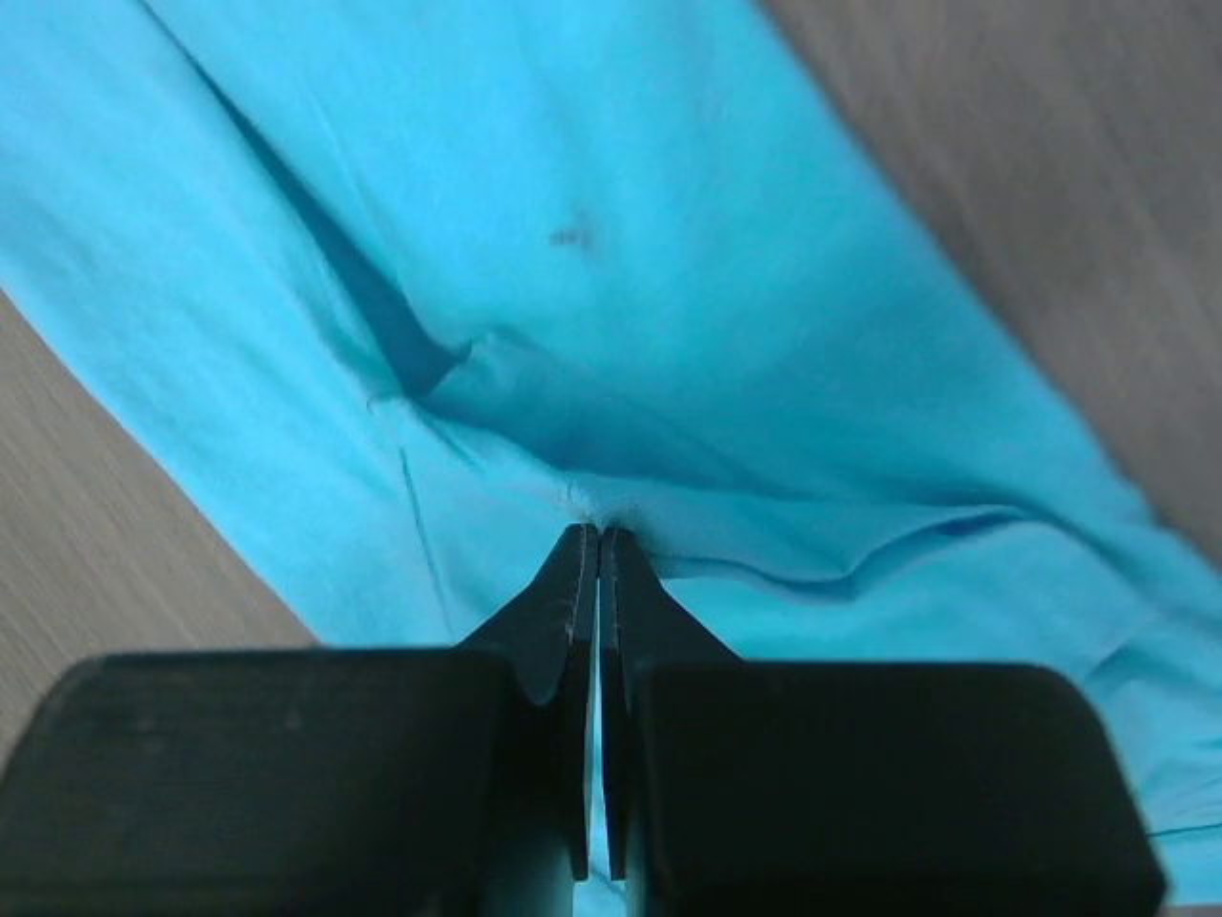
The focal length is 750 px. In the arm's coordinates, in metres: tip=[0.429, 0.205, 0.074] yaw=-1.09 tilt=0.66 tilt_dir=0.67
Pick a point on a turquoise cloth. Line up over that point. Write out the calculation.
Turquoise cloth: pixel (434, 285)
Where the gripper would land: (631, 484)
Offset right in the image ≈ -0.054 m
Offset up in the image ≈ 0.051 m
Image right, in the arm's axes = (cos(yaw), sin(yaw)) = (cos(-1.09), sin(-1.09)) = (0.462, -0.887)
Image up, in the arm's axes = (-sin(yaw), cos(yaw)) = (0.887, 0.462)
Move = offset right × image right + offset up × image up = -0.054 × (0.462, -0.887) + 0.051 × (0.887, 0.462) = (0.020, 0.071) m
New position = tip + move = (0.429, 0.205) + (0.020, 0.071) = (0.449, 0.276) m
Length of the move = √(0.020² + 0.071²) = 0.074 m
Lined up already (within 0.02 m)? 0.074 ≥ 0.02, so no
